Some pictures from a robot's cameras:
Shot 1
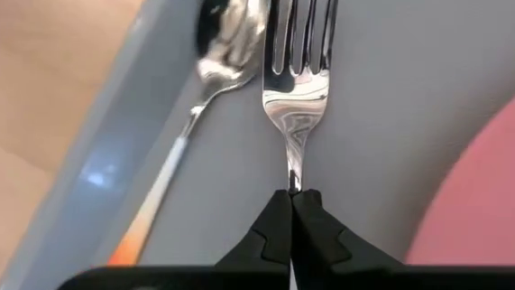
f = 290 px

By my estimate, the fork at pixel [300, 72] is 11.5 cm from the camera.
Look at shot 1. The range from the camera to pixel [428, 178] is 10.5 cm.
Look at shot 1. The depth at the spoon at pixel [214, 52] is 12.4 cm.
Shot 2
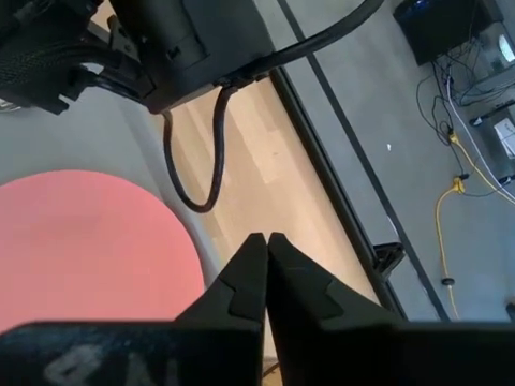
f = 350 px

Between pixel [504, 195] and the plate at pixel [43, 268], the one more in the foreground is the plate at pixel [43, 268].
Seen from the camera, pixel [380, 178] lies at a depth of 188.2 cm.
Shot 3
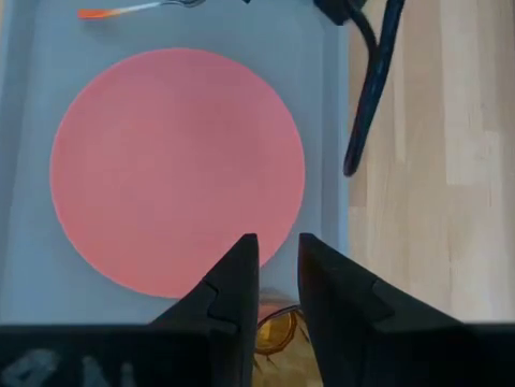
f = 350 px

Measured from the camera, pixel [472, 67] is 42.2 cm away.
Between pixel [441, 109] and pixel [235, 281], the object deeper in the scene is pixel [441, 109].
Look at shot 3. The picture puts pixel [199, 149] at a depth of 35.1 cm.
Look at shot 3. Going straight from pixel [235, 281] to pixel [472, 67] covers 46.6 cm.
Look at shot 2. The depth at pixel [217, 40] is 15.2 cm.
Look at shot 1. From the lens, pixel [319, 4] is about 11.5 cm away.
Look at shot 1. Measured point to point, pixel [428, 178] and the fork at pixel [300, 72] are 6.3 cm apart.
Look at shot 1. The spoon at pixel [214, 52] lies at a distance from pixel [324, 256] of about 9.4 cm.
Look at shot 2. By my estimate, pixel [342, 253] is 53.0 cm from the camera.
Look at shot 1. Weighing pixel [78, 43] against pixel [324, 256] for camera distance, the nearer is pixel [324, 256].
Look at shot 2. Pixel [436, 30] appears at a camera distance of 224.7 cm.
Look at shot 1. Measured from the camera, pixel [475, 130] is 10.2 cm away.
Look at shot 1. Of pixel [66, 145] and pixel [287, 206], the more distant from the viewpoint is pixel [66, 145].
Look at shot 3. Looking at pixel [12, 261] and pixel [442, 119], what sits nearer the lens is pixel [12, 261].
